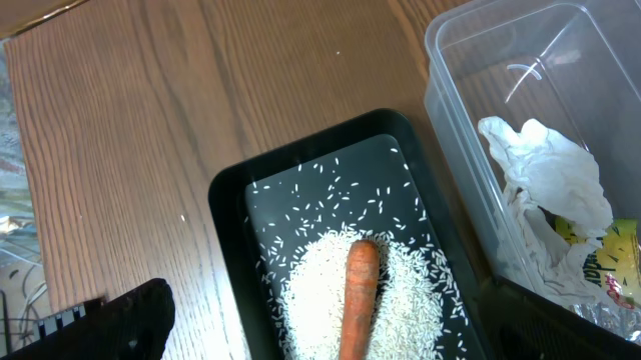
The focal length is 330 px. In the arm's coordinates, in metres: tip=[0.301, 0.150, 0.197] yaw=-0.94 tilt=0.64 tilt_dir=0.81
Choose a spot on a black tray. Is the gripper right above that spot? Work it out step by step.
Black tray: at (250, 206)
Going straight down, the gripper lands at: (348, 257)
Error right in the image ≈ -0.097 m
Error up in the image ≈ 0.045 m
Image right, in the arm's axes = (cos(yaw), sin(yaw)) = (cos(-0.94), sin(-0.94)) = (0.590, -0.808)
Image up, in the arm's axes = (-sin(yaw), cos(yaw)) = (0.808, 0.590)
Move = error right * image right + error up * image up = -0.097 * (0.590, -0.808) + 0.045 * (0.808, 0.590) = (-0.021, 0.105) m
Goal = tip + move = (0.301, 0.150) + (-0.021, 0.105) = (0.280, 0.255) m
Distance to move = sqrt((-0.021)^2 + 0.105^2) = 0.107 m
Lined up (within 0.02 m)? 0.107 >= 0.02, so no
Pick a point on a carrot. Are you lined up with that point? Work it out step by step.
Carrot: at (362, 279)
Going straight down, the gripper lands at: (348, 257)
Error right in the image ≈ 0.011 m
Error up in the image ≈ -0.018 m
Image right, in the arm's axes = (cos(yaw), sin(yaw)) = (cos(-0.94), sin(-0.94)) = (0.590, -0.808)
Image up, in the arm's axes = (-sin(yaw), cos(yaw)) = (0.808, 0.590)
Move = error right * image right + error up * image up = 0.011 * (0.590, -0.808) + (-0.018) * (0.808, 0.590) = (-0.008, -0.020) m
Goal = tip + move = (0.301, 0.150) + (-0.008, -0.020) = (0.293, 0.130) m
Distance to move = sqrt((-0.008)^2 + (-0.020)^2) = 0.022 m
Lined up (within 0.02 m)? 0.022 >= 0.02, so no
